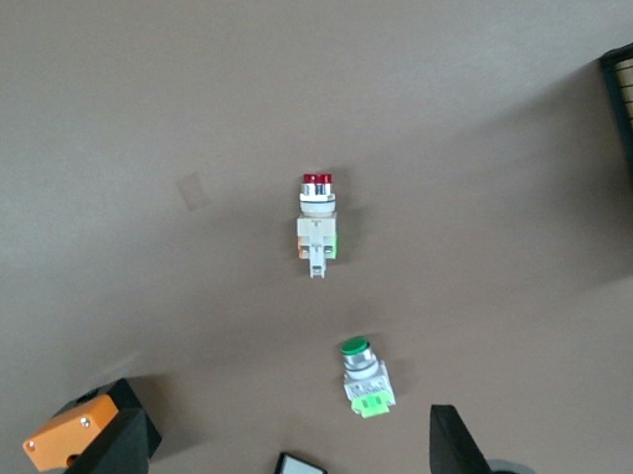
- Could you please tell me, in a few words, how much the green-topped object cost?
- The photo can't show that.
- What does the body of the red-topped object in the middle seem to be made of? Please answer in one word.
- Plastic
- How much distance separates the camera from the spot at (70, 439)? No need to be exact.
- roughly 40 centimeters
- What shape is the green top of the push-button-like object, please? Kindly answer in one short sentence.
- The green top is round.
